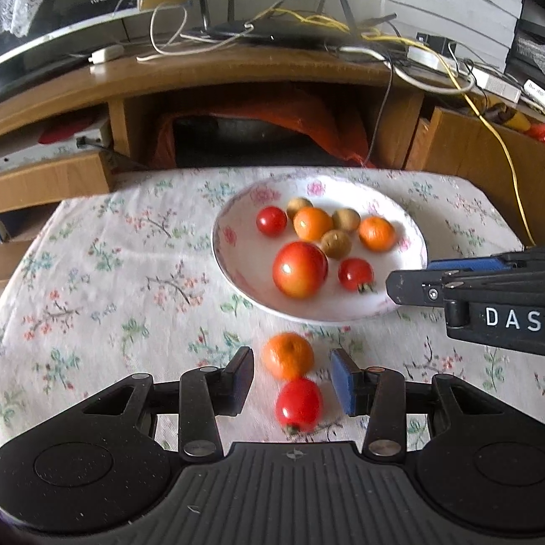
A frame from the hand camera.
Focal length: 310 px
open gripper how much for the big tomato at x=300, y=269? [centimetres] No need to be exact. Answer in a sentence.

The width across the big tomato at x=300, y=269 works out to 4 cm.

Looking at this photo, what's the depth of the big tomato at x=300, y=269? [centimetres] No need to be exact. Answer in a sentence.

The big tomato at x=300, y=269 has a depth from the camera of 23 cm.

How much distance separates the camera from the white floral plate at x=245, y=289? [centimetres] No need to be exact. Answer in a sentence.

In camera coordinates, the white floral plate at x=245, y=289 has a depth of 22 cm.

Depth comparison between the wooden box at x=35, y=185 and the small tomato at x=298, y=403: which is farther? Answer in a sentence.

Of the two, the wooden box at x=35, y=185 and the small tomato at x=298, y=403, the farther is the wooden box.

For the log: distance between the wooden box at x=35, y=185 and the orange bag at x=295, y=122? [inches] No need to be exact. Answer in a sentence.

The estimated distance from the orange bag at x=295, y=122 to the wooden box at x=35, y=185 is 15 in.

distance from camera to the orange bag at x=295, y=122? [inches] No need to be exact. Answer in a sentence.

The distance between the lens and the orange bag at x=295, y=122 is 16 in.

